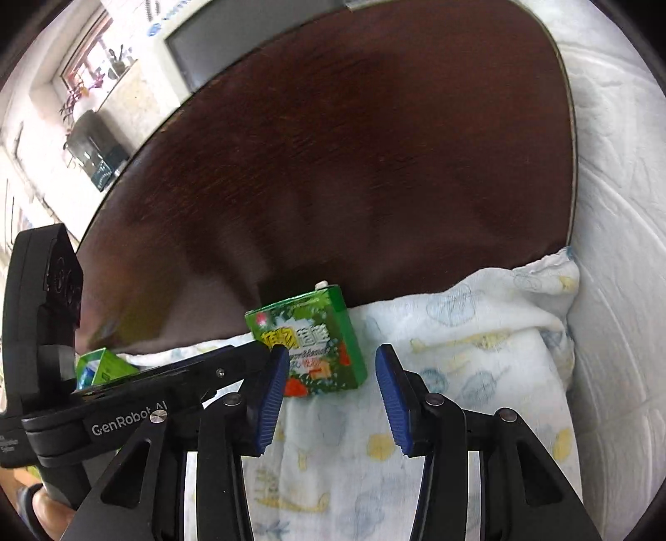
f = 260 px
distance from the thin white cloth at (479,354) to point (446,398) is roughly 67 mm
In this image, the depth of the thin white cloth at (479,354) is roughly 126 mm.
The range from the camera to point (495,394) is 107 mm.
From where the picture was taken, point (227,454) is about 54 mm away.
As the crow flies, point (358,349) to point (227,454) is 111 mm.
